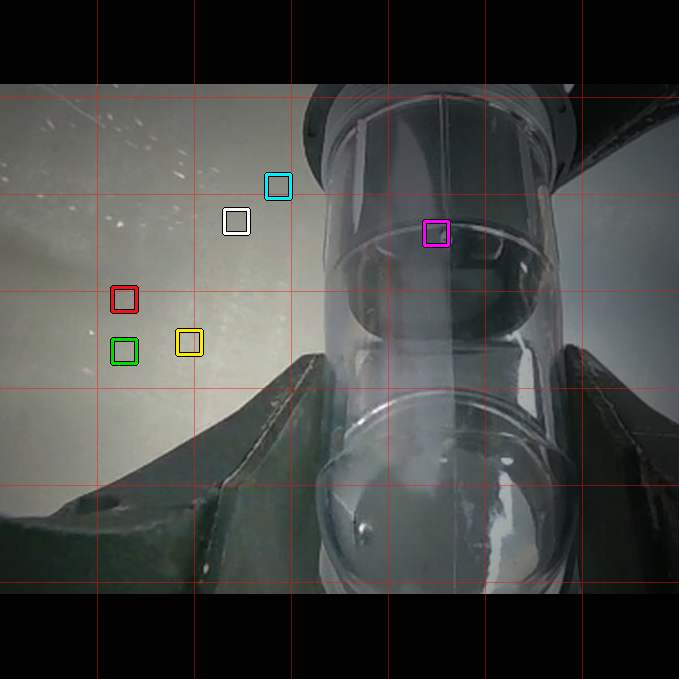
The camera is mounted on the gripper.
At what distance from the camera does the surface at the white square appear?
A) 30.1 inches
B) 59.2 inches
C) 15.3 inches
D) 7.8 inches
C
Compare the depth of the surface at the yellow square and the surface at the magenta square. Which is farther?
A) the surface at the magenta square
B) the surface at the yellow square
B
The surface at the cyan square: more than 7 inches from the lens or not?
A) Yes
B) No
A
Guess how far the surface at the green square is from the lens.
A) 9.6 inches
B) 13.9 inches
B
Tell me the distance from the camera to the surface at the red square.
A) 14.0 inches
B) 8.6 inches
A
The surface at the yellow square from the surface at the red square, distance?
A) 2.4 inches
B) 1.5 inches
B
